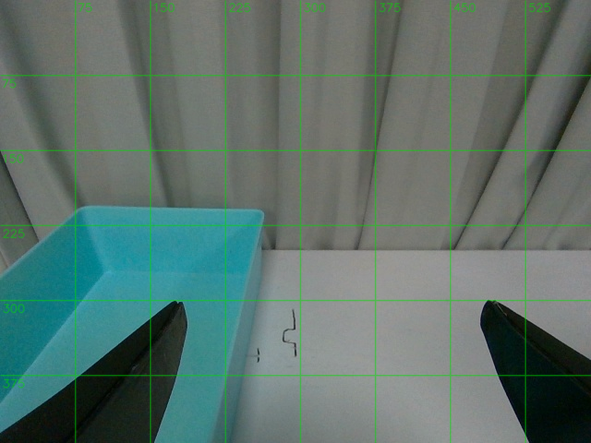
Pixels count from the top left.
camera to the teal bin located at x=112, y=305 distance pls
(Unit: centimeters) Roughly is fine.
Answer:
About 46cm.
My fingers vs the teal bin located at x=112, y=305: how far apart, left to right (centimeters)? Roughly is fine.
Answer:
Left by 24cm.
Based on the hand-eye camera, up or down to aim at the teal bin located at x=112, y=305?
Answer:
Down.
